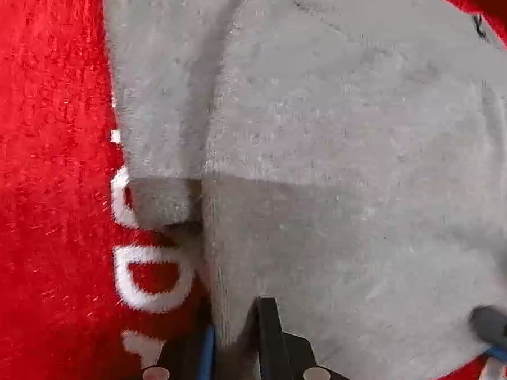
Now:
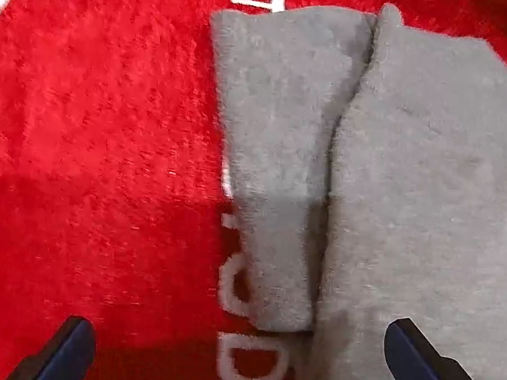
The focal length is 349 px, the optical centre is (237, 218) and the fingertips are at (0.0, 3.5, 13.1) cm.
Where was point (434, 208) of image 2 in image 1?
[342, 101]
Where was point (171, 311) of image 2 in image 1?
[66, 231]
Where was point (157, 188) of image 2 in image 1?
[52, 117]
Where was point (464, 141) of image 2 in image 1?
[374, 40]
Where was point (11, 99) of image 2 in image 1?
out of view
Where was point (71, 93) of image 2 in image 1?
out of view
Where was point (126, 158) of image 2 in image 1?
[26, 97]
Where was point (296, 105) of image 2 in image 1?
[178, 20]
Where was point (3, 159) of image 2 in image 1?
out of view
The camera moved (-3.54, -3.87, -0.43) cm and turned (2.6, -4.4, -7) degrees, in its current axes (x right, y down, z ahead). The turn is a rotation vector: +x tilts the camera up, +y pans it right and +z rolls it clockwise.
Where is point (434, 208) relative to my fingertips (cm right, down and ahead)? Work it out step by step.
Match in image 1: (342, 101)
Lens distortion: too large to triangulate
Estimated depth ≈ 17.2 cm
Right of the camera ≈ 11.0 cm
Down from the camera ≈ -0.5 cm
Offset = (right, down, depth) - fingertips = (11.0, -0.5, 17.2) - (0.0, 3.5, 13.1) = (11.0, -4.0, 4.1) cm
Is that point where the fingertips would close? no
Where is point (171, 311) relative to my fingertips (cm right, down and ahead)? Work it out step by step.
Match in image 1: (66, 231)
Lens distortion: noticeable, but triangulation still works here
Corrected for the turn = (66, 231) rotated by (-2.6, 4.4, 7) degrees = (97, 227)
Parallax in y = 227 - 311 = -84 px
Pixels from centre = 227 - 218 = 9 px
Depth = (focal length · move down - pixels from centre · move ahead) / parallax = (349 · (-3.87) - 9 · (-0.43)) / (-84) = (-1350.63 - (-3.87)) / (-84) = -1346.76 / (-84) = 16.0 cm
Right of the camera ≈ -3.2 cm
Down from the camera ≈ 4.5 cm
Offset = (right, down, depth) - fingertips = (-3.2, 4.5, 16.0) - (0.0, 3.5, 13.1) = (-3.2, 1.0, 2.9) cm
Is that point where the fingertips would close? no
